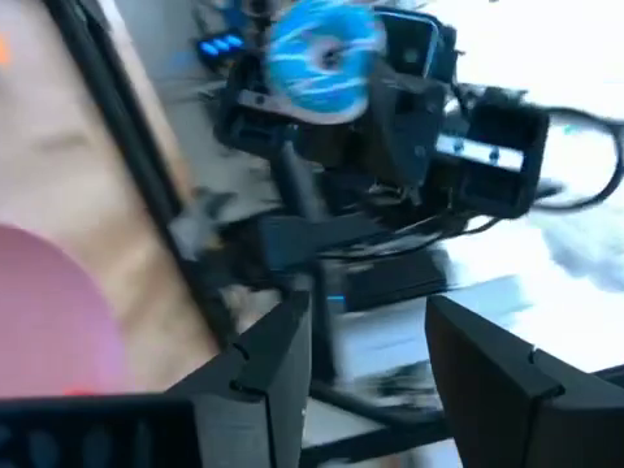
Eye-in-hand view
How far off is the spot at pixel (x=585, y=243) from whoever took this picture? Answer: 3.402 meters
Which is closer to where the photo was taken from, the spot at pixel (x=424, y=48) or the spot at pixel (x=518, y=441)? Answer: the spot at pixel (x=518, y=441)
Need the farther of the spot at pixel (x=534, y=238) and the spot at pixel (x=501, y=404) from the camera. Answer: the spot at pixel (x=534, y=238)
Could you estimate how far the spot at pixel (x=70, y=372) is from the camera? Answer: 0.317 meters
